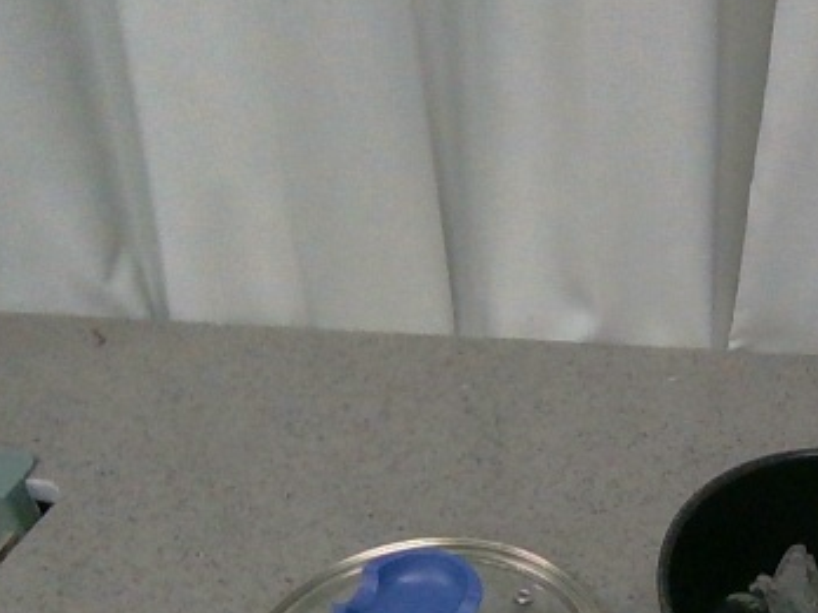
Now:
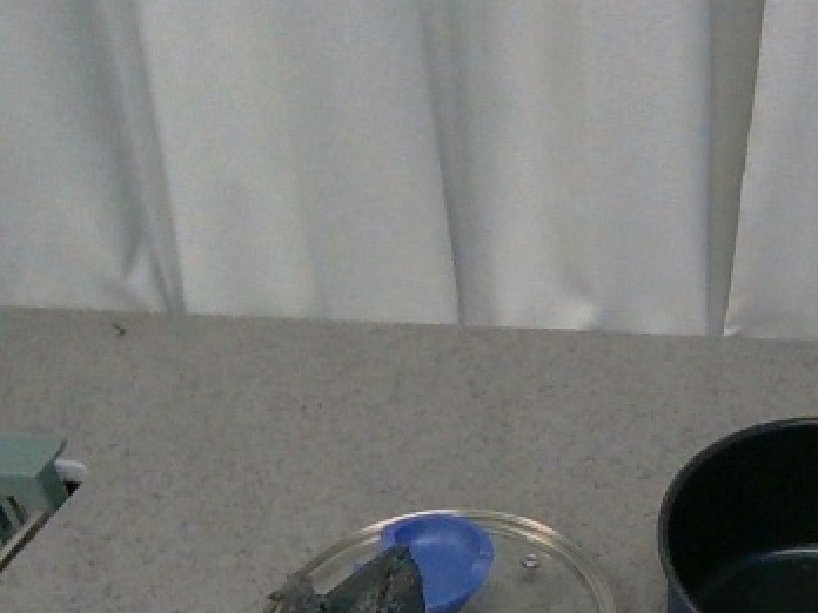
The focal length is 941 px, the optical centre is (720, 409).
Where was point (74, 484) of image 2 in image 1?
[46, 505]
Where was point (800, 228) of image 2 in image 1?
[810, 240]
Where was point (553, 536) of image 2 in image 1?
[547, 567]
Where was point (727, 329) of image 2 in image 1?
[732, 343]
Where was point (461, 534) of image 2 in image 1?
[449, 572]
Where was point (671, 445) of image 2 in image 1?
[672, 467]
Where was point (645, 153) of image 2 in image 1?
[648, 160]
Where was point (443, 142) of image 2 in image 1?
[437, 145]
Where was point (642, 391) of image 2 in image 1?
[643, 408]
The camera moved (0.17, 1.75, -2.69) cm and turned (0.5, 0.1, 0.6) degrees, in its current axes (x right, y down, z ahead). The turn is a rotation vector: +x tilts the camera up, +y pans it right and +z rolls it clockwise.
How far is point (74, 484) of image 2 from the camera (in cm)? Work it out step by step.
Match in image 1: (46, 505)
Lens distortion: too large to triangulate
Depth by eye ≈ 55.8 cm
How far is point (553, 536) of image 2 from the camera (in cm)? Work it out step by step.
Match in image 1: (547, 567)
Lens distortion: small
Corrected for the turn = (547, 567) rotated by (-0.5, -0.1, -0.6) degrees = (547, 577)
Disparity in y = 577 − 536 = 41 px
Pixels from centre = 577 − 409 = 168 px
Depth = (focal length × move down − pixels from centre × move ahead) / disparity = (941 × 1.75 − 168 × (-2.69)) / 41 = (1646.75 − (-451.92)) / 41 = 2098.67 / 41 = 51.2 cm
